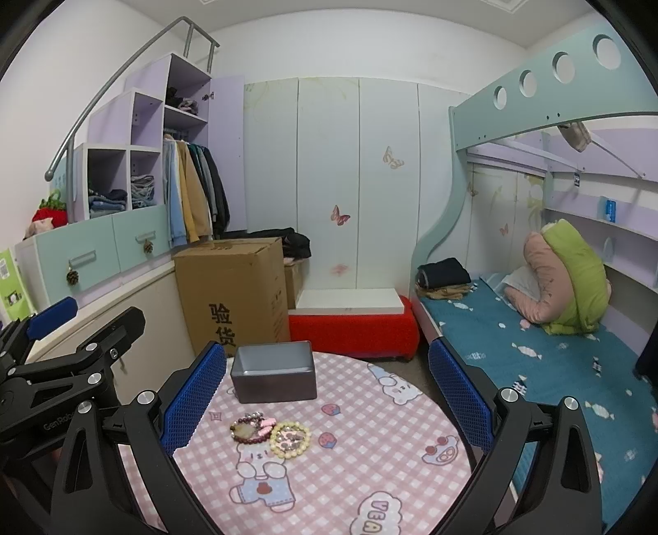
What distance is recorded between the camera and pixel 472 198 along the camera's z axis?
1.49m

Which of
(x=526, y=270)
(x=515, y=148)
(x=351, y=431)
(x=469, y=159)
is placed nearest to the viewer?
(x=351, y=431)

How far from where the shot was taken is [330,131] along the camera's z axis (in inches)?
57.10

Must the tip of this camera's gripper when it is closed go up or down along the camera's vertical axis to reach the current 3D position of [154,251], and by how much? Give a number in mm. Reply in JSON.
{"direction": "up", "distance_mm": 144}

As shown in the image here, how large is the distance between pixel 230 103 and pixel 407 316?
178.4 centimetres

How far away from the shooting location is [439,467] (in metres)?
0.25

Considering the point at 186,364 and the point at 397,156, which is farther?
the point at 397,156

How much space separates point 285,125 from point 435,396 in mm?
1888

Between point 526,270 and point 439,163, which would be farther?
point 439,163

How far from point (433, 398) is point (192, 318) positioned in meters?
1.33

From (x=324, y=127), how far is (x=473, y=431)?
5.585 ft

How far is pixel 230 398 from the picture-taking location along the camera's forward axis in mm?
407

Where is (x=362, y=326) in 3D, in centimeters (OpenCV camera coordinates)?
(21.7, 30.4, 144.5)

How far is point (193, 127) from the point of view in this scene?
1.38 meters

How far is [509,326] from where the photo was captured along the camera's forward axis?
3.481 feet

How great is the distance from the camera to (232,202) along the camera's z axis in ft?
5.12

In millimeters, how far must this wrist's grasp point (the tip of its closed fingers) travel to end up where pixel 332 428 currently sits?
303

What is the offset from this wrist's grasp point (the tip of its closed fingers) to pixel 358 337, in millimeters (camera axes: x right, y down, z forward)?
(199, 338, 1339)

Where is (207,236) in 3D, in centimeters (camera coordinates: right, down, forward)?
(-68.7, -22.0, 137.3)

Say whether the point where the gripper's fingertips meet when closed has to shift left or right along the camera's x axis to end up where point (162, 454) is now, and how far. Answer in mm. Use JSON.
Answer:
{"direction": "left", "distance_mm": 45}

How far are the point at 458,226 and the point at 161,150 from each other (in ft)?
6.12

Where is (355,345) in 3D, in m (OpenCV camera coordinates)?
(0.186, 0.428, 1.488)

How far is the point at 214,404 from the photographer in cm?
39.0

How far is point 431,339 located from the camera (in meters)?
1.24

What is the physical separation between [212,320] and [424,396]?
3.219 ft

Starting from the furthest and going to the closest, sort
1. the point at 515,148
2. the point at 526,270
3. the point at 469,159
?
the point at 469,159 → the point at 526,270 → the point at 515,148

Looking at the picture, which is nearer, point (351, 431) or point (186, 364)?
point (351, 431)
